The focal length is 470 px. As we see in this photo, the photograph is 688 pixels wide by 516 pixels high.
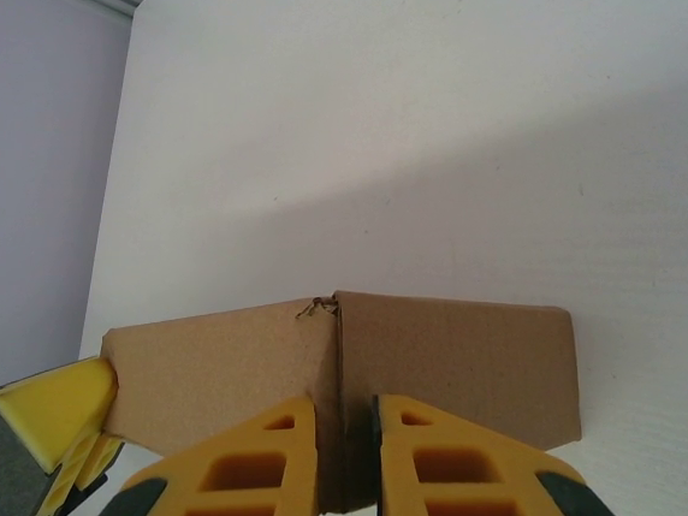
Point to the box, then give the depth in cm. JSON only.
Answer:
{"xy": [449, 356], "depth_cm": 11.3}

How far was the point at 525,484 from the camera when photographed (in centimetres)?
6.3

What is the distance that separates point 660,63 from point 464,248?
8.8 cm

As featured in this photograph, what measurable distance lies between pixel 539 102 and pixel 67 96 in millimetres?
654

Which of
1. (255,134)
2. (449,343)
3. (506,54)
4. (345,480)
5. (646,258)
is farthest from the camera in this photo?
(255,134)

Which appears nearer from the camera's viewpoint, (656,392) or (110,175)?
(656,392)

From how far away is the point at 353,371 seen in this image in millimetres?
94

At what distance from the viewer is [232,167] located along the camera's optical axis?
0.351 meters

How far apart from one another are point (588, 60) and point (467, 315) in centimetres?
10.5

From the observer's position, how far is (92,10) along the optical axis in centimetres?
64.5

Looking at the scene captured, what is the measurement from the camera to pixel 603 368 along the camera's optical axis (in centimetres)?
14.2

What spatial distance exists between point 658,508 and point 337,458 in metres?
0.100

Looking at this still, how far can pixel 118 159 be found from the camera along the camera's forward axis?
0.606 metres

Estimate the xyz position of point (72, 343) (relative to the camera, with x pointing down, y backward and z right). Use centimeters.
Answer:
(11.2, -62.4, -35.6)

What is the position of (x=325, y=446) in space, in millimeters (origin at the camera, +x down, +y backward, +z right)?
(35, -89, -3)

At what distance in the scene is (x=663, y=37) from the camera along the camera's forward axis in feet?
0.460

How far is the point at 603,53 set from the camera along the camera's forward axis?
15.4 centimetres

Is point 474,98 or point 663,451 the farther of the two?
point 474,98
